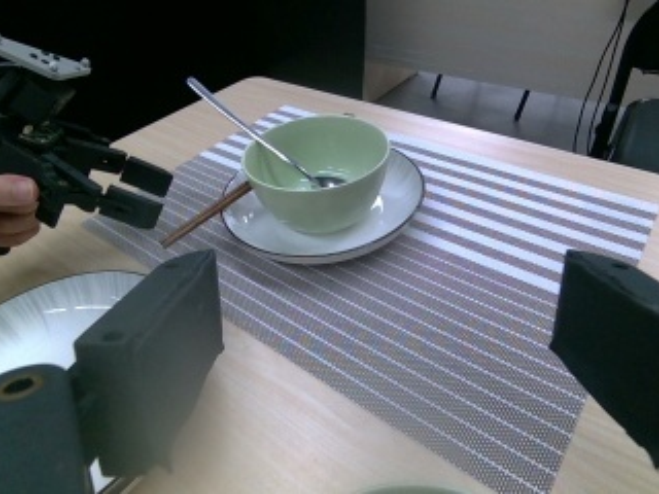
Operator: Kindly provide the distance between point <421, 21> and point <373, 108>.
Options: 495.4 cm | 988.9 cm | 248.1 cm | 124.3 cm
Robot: 124.3 cm
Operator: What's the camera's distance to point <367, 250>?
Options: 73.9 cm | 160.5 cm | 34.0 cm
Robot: 34.0 cm
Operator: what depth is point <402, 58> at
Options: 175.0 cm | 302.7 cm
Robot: 175.0 cm
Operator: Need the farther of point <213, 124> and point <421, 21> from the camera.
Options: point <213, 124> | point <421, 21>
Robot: point <421, 21>
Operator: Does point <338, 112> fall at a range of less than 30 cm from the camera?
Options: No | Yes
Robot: No
